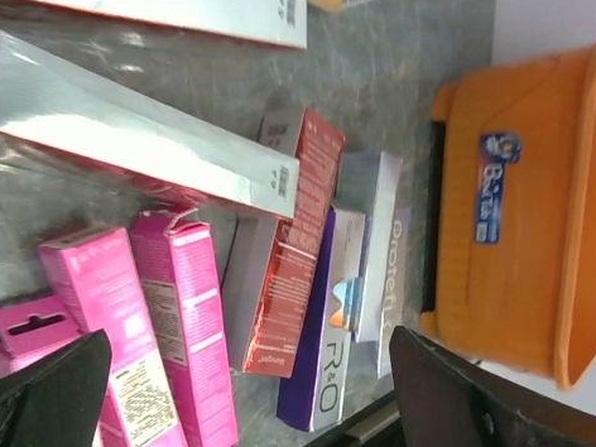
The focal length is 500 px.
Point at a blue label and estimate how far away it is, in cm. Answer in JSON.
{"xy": [501, 148], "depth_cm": 52.3}
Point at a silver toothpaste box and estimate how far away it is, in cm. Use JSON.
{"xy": [260, 9], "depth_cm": 28.3}
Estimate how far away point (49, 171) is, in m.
0.26
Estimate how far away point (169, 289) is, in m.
0.29
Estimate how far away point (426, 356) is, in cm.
11.9
